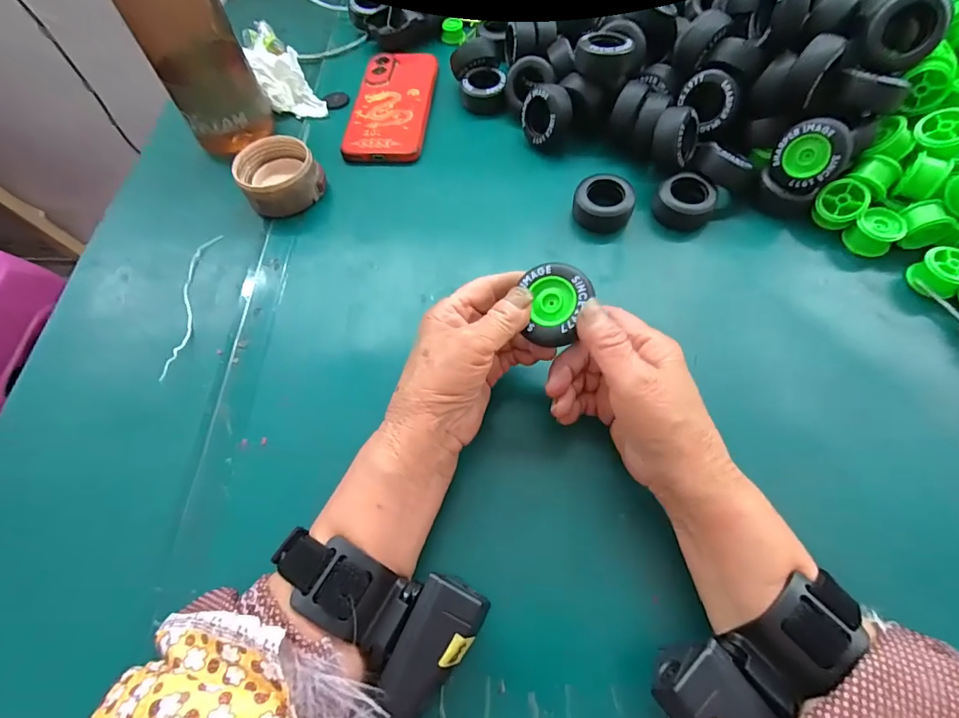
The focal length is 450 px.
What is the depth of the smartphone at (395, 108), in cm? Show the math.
Opposite edges: (401, 52), (379, 163)
Real span across the line of sight ≈ 11.6 cm
Span in the image = √((401 - 379)² + (163 - 52)²) = 113 px
Depth = focal length · real span / span in the image = 450 · 11.6 / 113 = 46.2 cm
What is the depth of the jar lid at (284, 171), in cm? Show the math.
Opposite edges: (256, 141), (304, 211)
Real span across the line of sight ≈ 7.6 cm
Span in the image = √((304 - 256)² + (211 - 141)²) = 85 px
Depth = focal length · real span / span in the image = 450 · 7.6 / 85 = 40.2 cm
